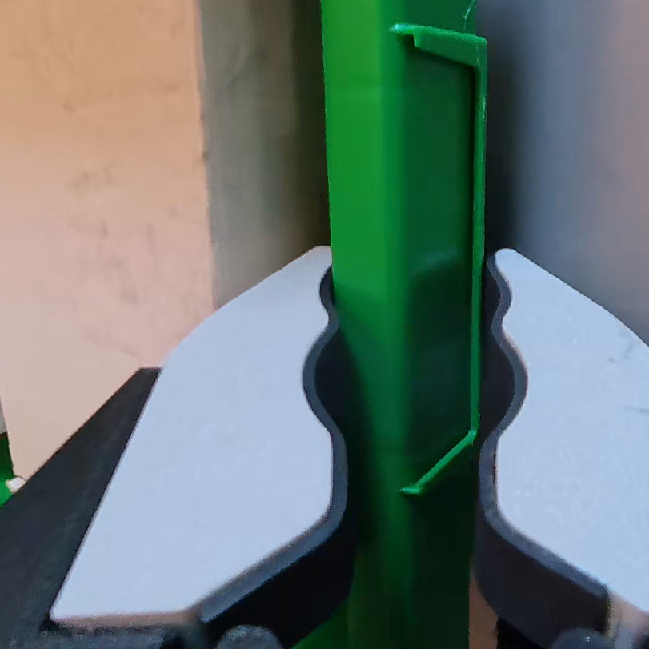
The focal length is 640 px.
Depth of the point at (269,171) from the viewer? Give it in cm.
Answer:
13cm
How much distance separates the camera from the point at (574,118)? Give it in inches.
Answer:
5in
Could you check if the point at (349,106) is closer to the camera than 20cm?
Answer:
Yes
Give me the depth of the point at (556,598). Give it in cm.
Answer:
7cm
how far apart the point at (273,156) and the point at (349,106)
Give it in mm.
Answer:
33mm
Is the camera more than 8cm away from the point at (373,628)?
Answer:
Yes
